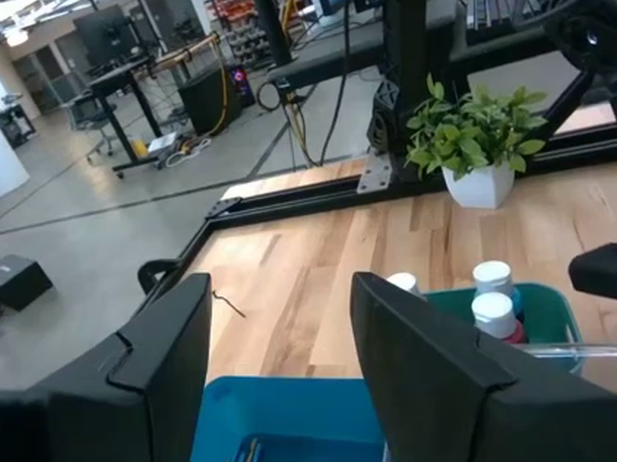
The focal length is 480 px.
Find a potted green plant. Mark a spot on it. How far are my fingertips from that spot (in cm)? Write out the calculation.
Where the fingertips would meet: at (283, 290), depth: about 11.0 cm
Potted green plant: at (471, 144), depth: about 54.3 cm
Forward = object depth - fingertip depth = 54.3 - 11.0 = 43.3 cm
Right of the fingertips: about 25.7 cm
Down from the fingertips: about -9.2 cm
Straight-line distance = sqrt(forward^2 + right^2 + down^2) = sqrt(43.3^2 + 25.7^2 + (-9.2)^2) = 51.2 cm
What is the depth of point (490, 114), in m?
0.54
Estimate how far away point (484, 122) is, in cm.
54.4
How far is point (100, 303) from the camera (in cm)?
277.5
